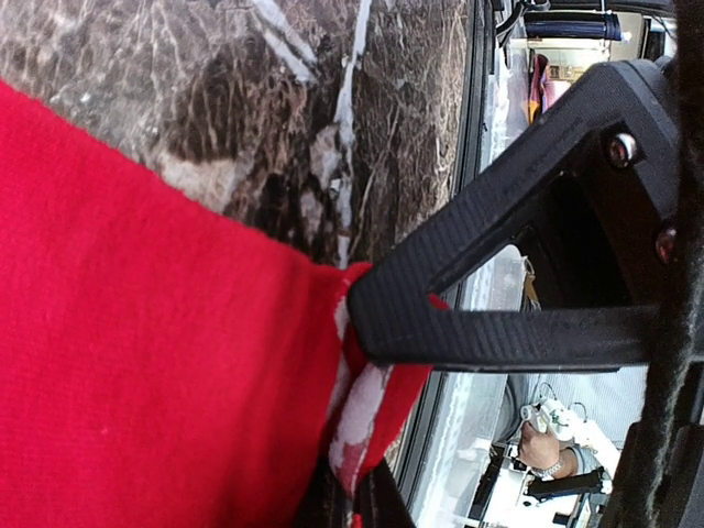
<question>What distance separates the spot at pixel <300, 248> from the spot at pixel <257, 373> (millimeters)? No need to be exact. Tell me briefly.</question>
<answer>About 27 millimeters, straight-line.</answer>
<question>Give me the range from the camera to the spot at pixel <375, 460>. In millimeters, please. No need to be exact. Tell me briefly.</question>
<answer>78 millimeters.</answer>
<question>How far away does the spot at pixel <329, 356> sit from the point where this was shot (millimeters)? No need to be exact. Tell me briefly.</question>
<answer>Somewhere near 80 millimeters.</answer>
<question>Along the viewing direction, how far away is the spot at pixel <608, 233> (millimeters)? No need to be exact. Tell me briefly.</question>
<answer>70 millimeters from the camera.</answer>
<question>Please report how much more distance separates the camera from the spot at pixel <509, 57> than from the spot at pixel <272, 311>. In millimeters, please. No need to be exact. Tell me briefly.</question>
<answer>260 millimeters farther.</answer>
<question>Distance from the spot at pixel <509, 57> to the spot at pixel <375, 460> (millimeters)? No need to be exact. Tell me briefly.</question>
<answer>Around 400 millimeters.</answer>
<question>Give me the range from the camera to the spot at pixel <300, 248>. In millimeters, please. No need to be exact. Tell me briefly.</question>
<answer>77 millimeters or so.</answer>
